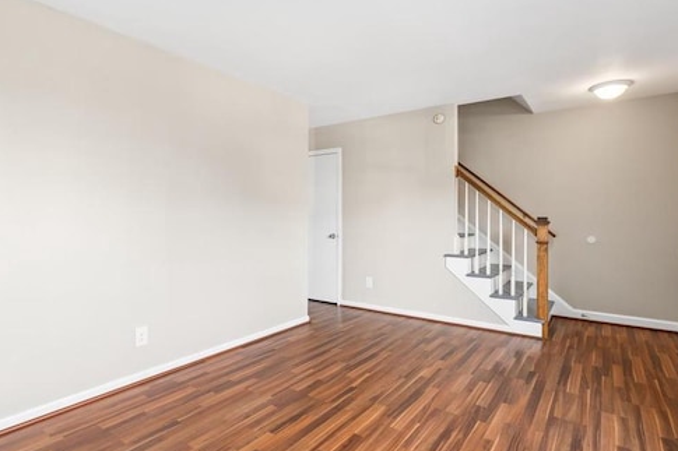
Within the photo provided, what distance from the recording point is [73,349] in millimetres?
2300

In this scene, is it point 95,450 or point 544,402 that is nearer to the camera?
point 95,450

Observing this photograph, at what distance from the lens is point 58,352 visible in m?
2.23

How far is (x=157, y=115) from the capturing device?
2.71 metres

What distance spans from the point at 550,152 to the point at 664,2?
2437 millimetres

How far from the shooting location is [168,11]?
2.26 meters

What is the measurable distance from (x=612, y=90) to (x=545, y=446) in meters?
3.12

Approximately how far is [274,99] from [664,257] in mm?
4224

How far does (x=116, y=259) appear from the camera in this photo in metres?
2.50

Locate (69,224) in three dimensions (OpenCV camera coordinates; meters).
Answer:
(-1.61, -0.01, 2.27)

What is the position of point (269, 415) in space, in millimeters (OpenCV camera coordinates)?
(-406, 1098, 2230)

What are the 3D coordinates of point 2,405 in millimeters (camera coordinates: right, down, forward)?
(-1783, 953, 2017)

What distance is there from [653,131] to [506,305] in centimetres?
235

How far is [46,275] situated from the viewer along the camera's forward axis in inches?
85.6

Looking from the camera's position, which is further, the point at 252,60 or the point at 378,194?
the point at 378,194

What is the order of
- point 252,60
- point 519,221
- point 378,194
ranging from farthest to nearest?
point 378,194 > point 519,221 > point 252,60

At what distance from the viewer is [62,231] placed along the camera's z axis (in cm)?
223

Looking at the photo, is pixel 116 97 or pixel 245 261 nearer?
pixel 116 97

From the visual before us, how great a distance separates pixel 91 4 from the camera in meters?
2.17

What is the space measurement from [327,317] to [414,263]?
3.82ft

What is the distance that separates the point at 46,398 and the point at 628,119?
5.50m

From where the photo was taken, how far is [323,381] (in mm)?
2690

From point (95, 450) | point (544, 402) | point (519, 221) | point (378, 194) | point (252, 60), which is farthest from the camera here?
point (378, 194)
